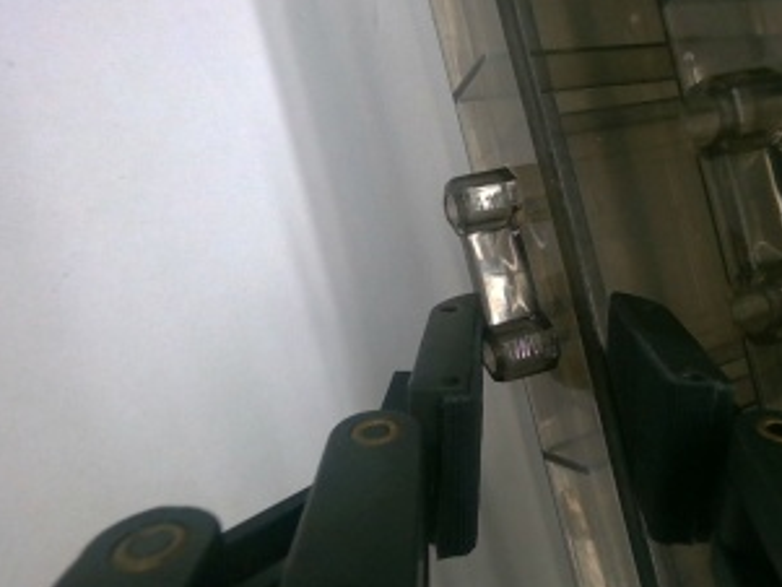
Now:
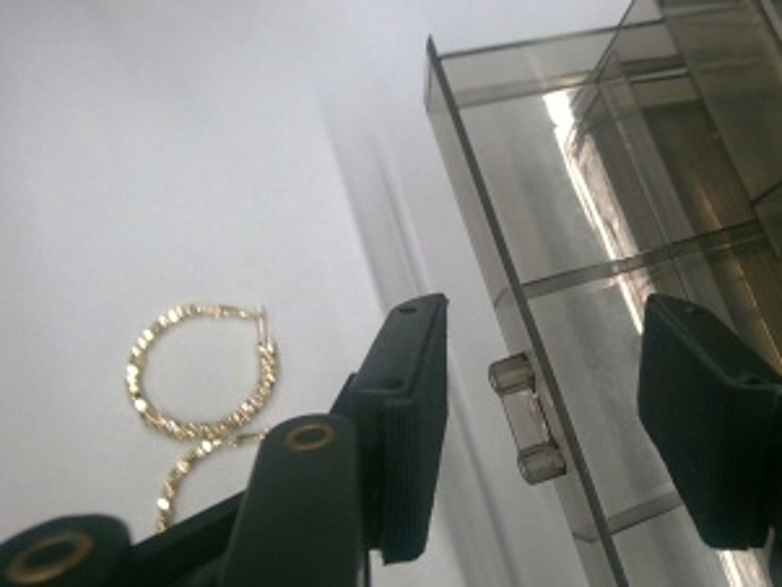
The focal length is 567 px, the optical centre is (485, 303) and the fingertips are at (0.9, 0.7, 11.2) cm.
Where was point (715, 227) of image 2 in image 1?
[606, 39]
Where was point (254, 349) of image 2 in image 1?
out of view
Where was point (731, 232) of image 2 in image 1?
[627, 58]
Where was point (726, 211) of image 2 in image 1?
[625, 10]
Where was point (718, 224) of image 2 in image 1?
[611, 36]
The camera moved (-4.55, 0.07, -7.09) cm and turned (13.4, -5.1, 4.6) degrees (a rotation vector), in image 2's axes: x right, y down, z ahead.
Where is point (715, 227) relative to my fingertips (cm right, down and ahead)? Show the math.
Match in image 1: (606, 39)
Lens distortion: small
Without the rotation = (606, 39) rotated by (-13.4, 5.1, -4.6) degrees = (633, 173)
Disparity in x = 633 - 715 = -82 px
Pixels from centre = 633 - 485 = 148 px
Depth = (focal length * move right - pixels from centre * move ahead) / disparity = (567 * (-4.55) - 148 * (-7.09)) / (-82) = (-2579.85 - (-1049.32)) / (-82) = -1530.53 / (-82) = 18.7 cm
Right of the camera = (x - centre x) * depth / focal length = (715 - 485) * 18.7 / 567 = 7.6 cm
Down from the camera = (y - centre y) * depth / focal length = (227 - 303) * 18.7 / 567 = -2.5 cm
Offset = (right, down, depth) - fingertips = (7.6, -2.5, 18.7) - (0.9, 0.7, 11.2) = (6.7, -3.2, 7.5) cm
Is that point where the fingertips would close? no
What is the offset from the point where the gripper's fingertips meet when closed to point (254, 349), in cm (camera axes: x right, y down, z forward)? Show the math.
Match in image 1: out of view, so can't triangulate
Depth ≈ 18.7 cm
Right of the camera = (x - centre x) * depth / focal length = (254 - 485) * 18.7 / 567 = -7.6 cm
Down from the camera = (y - centre y) * depth / focal length = (349 - 303) * 18.7 / 567 = 1.5 cm
Offset = (right, down, depth) - fingertips = (-7.6, 1.5, 18.7) - (0.9, 0.7, 11.2) = (-8.5, 0.8, 7.5) cm
Is that point where the fingertips would close? no
